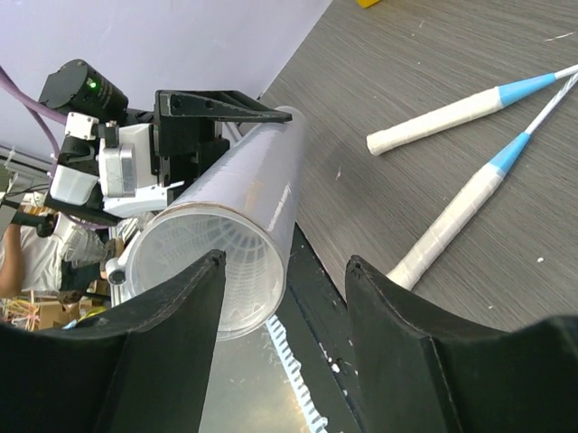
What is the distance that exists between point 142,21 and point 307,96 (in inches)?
13.28

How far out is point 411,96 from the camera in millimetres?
477

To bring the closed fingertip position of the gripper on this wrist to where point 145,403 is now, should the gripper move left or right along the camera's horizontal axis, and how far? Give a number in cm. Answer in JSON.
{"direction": "left", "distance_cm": 2.6}

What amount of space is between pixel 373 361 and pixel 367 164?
423 millimetres

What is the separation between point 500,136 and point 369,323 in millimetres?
365

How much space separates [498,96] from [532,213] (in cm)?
12.7

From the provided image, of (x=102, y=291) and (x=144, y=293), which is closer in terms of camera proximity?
(x=144, y=293)

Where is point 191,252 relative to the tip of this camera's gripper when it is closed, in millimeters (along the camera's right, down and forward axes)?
(-54, 2, 51)

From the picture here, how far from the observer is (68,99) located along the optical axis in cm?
31.6

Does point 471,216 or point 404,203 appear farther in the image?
point 404,203

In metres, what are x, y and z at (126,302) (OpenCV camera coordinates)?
(-0.041, 0.022, 0.089)

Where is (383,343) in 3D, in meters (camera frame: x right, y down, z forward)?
(0.023, 0.031, 0.086)

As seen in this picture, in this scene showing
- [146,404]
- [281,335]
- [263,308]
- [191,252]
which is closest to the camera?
[146,404]

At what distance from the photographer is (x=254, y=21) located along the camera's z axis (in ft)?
2.366

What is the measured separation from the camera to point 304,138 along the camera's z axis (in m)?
0.363

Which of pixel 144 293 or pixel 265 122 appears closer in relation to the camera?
pixel 144 293

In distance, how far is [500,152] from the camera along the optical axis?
1.173 feet

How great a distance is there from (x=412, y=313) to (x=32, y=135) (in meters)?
0.828

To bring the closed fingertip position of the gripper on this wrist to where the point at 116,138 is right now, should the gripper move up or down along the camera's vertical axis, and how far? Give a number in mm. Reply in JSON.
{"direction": "up", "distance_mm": 83}

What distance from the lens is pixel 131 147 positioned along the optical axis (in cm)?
30.2

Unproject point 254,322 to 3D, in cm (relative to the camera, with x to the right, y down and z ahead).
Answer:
(-1.8, 5.3, 17.5)

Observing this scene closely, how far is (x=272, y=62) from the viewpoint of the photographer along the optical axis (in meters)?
0.791

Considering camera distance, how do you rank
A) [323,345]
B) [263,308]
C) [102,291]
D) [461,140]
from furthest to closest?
[102,291]
[323,345]
[461,140]
[263,308]

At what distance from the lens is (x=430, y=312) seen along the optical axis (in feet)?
0.273

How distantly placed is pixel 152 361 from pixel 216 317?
59 millimetres

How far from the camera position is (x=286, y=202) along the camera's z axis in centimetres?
22.2

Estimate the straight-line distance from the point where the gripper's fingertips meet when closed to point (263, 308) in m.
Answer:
0.041
